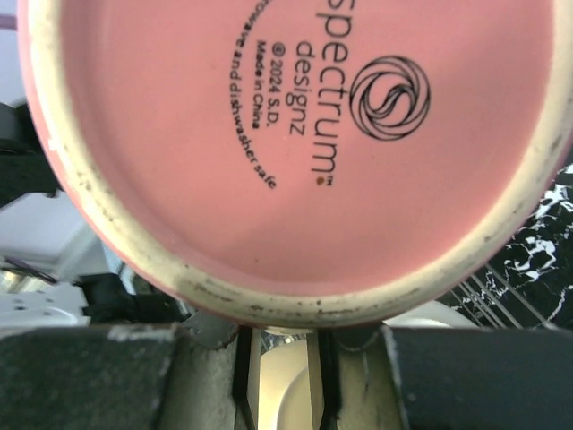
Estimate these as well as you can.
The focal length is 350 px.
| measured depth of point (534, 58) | 62 millimetres |
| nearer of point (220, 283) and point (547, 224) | Point (220, 283) |
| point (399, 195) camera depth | 66 millimetres |
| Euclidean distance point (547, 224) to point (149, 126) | 398 millimetres |
